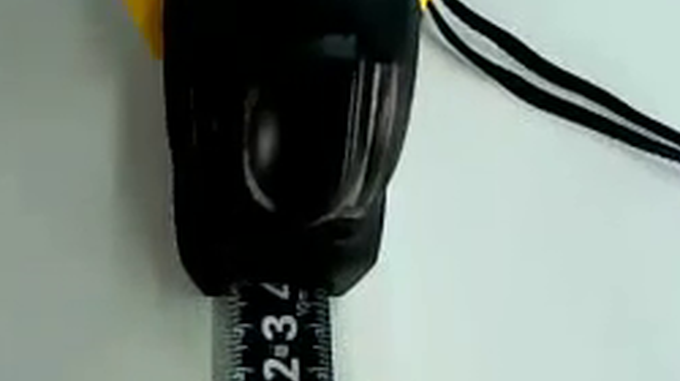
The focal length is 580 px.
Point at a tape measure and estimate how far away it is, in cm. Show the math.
Pixel: (276, 330)
Endpoints: (223, 378), (332, 371)
Apparent size = √((332 - 223)² + (378 - 371)²) = 109 px
Actual size ≈ 2.3 cm
Distance from the camera = focal length × actual size / apparent size = 580 × 2.3 / 109 = 12.2 cm
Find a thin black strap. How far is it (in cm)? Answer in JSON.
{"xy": [640, 131], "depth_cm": 17.2}
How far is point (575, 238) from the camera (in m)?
0.152
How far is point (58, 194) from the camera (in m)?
0.150
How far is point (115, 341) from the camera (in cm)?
13.1
